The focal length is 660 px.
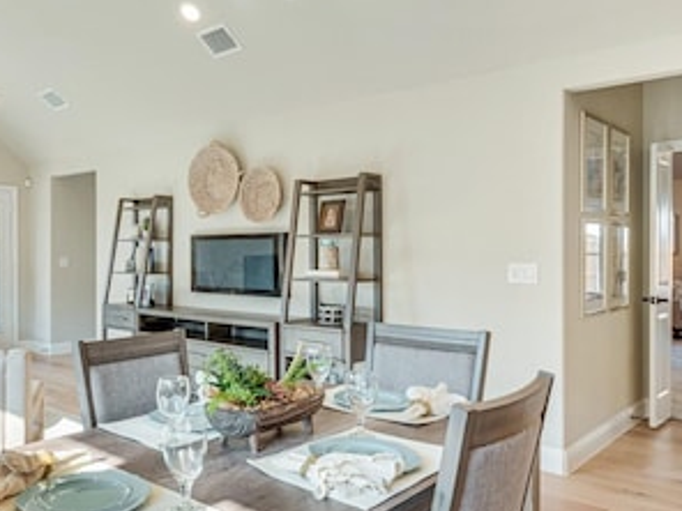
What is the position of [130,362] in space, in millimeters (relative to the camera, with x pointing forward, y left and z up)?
(2229, 745, -379)

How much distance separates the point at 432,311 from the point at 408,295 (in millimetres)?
199

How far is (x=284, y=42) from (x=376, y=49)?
1.97ft

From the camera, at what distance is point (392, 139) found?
15.3 ft

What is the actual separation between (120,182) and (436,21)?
3.70 m

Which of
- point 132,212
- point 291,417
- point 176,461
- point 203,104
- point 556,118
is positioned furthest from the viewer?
point 132,212

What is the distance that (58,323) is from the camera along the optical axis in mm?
7664

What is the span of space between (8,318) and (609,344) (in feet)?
20.7

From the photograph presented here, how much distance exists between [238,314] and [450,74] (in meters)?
2.34

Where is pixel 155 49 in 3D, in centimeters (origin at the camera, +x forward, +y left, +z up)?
(478, 138, 152)

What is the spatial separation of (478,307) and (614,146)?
1.53 m

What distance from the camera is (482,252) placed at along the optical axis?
4307 millimetres

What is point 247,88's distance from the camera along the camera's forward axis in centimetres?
500

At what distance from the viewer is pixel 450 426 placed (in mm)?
1312

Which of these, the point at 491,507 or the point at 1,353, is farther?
the point at 1,353

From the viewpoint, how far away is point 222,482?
1.54 m

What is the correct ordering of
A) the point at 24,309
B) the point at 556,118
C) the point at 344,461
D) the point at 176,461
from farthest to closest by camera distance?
the point at 24,309
the point at 556,118
the point at 344,461
the point at 176,461

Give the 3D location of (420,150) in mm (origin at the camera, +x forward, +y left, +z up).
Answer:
(4544, -476, 677)

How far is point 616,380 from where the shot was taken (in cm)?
496

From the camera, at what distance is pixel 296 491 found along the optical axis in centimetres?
153

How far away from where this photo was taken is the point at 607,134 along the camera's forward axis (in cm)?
475

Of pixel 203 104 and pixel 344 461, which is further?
pixel 203 104

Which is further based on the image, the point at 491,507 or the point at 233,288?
the point at 233,288
